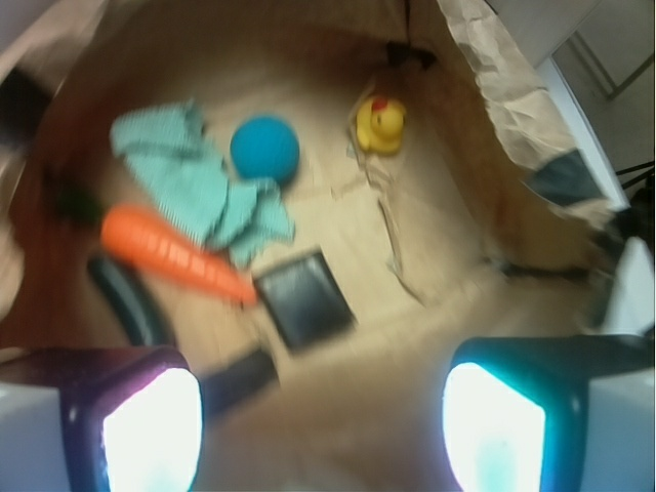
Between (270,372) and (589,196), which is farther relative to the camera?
(270,372)

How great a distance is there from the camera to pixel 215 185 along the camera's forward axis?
7.49 inches

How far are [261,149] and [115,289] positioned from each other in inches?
4.50

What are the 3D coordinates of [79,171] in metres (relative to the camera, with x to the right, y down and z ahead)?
(-0.146, -0.050, 0.204)

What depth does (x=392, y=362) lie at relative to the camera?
201 mm

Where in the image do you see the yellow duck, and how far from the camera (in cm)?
(378, 123), 20.0 cm

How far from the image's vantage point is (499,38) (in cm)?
12.0

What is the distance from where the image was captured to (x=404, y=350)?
203 mm

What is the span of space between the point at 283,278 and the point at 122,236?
9.4 centimetres

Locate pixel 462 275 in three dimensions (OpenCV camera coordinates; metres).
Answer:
(0.095, 0.015, 0.210)

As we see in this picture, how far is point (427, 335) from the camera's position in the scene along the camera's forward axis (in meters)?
0.204

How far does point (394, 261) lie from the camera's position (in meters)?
0.214

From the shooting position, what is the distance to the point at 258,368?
191mm

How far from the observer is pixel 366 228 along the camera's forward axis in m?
0.218

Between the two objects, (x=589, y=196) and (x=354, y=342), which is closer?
(x=589, y=196)

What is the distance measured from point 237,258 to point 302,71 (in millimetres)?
133

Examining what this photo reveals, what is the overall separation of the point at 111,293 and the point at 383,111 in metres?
0.189
